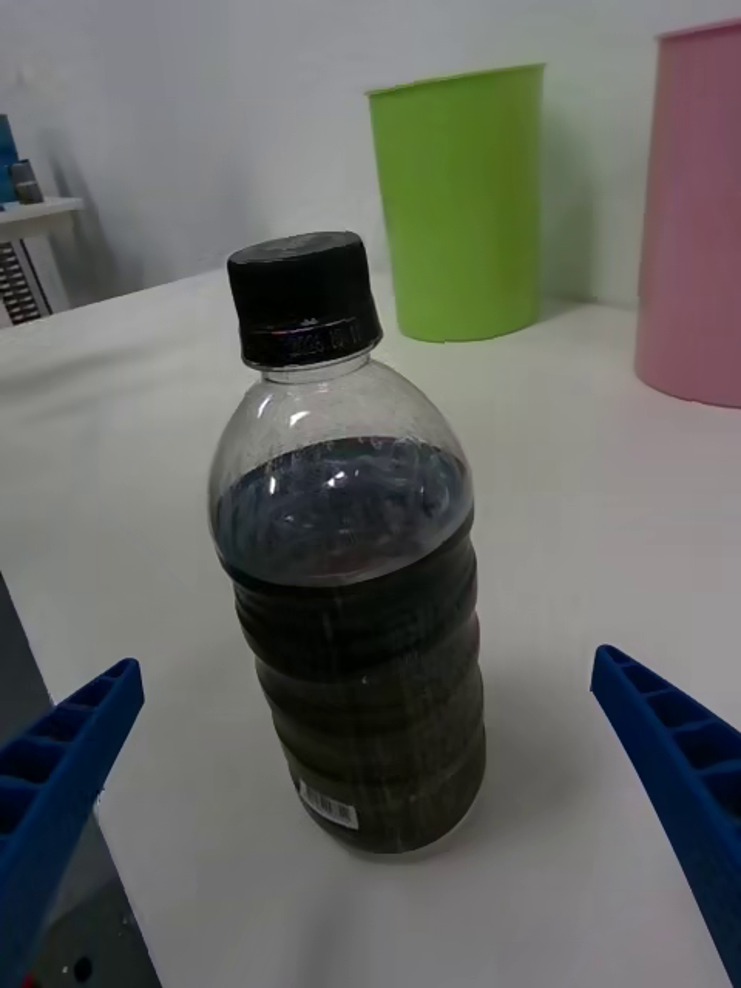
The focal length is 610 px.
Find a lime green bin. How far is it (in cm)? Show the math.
Pixel: (459, 199)
Endpoints: (454, 76), (489, 338)
Apparent size = √((489 − 454)² + (338 − 76)²) = 264 px
Actual size ≈ 22.1 cm
Depth = focal length × actual size / apparent size = 610 × 22.1 / 264 = 51.1 cm
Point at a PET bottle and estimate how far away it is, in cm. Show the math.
Pixel: (351, 587)
Endpoints: (216, 550), (469, 537)
Apparent size = √((469 − 216)² + (550 − 537)²) = 253 px
Actual size ≈ 6.0 cm
Depth = focal length × actual size / apparent size = 610 × 6.0 / 253 = 14.5 cm
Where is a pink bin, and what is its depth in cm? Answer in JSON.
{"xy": [697, 215], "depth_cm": 37.8}
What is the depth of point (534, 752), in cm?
22.2
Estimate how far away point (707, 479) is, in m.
0.352
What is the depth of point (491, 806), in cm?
20.7
